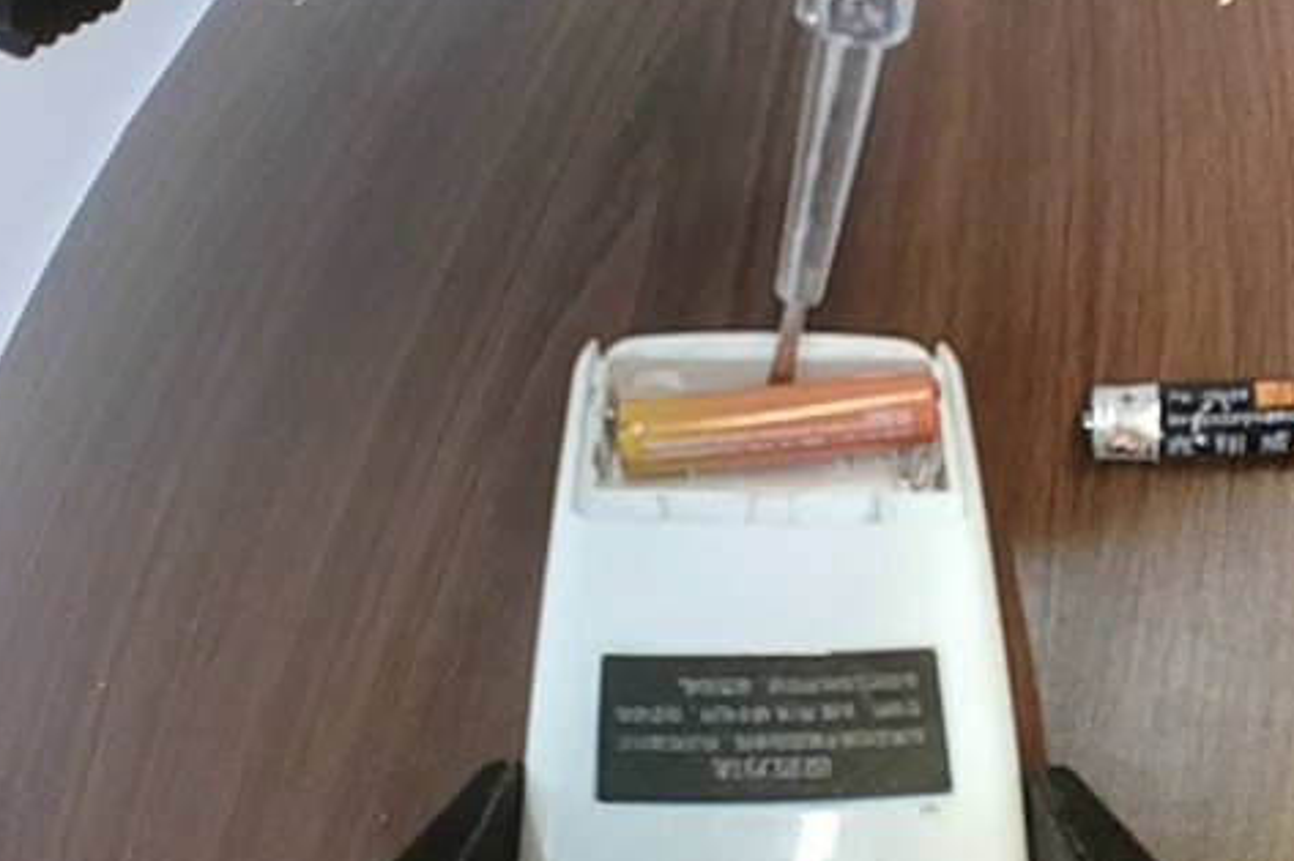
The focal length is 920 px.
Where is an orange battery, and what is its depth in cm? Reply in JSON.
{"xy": [827, 419], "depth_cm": 11.9}
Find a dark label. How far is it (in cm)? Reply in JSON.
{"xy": [838, 722], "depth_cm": 8.9}
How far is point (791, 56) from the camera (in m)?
0.19
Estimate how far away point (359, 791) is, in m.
0.15
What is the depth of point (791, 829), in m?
0.08
